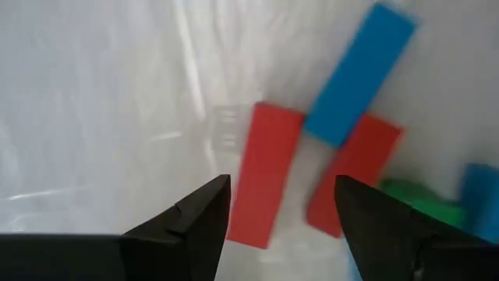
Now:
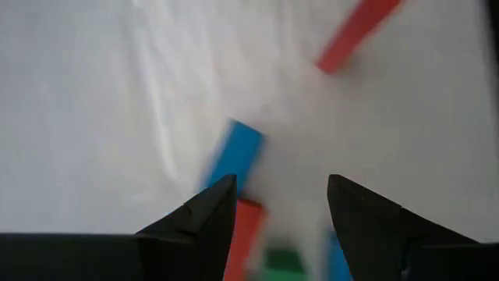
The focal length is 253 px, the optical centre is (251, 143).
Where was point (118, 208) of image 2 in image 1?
[213, 125]
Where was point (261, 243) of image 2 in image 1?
[383, 173]
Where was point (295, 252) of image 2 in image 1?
[423, 186]
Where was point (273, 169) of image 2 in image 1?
[411, 84]
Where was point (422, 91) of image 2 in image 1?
out of view
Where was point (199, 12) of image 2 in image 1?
out of view
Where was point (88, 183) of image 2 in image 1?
[178, 93]
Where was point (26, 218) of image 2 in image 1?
[111, 131]
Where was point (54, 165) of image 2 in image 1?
[137, 70]
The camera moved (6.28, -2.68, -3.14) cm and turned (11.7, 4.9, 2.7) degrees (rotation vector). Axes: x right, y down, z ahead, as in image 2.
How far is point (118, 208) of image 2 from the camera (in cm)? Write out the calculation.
In image 1: (213, 125)
Lens distortion: small
Corrected for the turn = (213, 125) rotated by (-11.7, -4.9, -2.7) degrees = (191, 179)
Disparity in x = 191 - 118 = 73 px
Pixels from centre = 191 - 251 = -60 px
Depth = (focal length * move right - pixels from centre * move ahead) / disparity = (253 * 6.28 - (-60) * (-3.14)) / 73 = (1588.84 - 188.4) / 73 = 1400.44 / 73 = 19.2 cm
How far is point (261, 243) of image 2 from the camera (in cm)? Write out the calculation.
In image 1: (383, 173)
Lens distortion: small
Corrected for the turn = (383, 173) rotated by (-11.7, -4.9, -2.7) degrees = (364, 219)
Disparity in x = 364 - 261 = 103 px
Pixels from centre = 364 - 251 = 113 px
Depth = (focal length * move right - pixels from centre * move ahead) / disparity = (253 * 6.28 - 113 * (-3.14)) / 103 = (1588.84 - (-354.82)) / 103 = 1943.66 / 103 = 18.9 cm
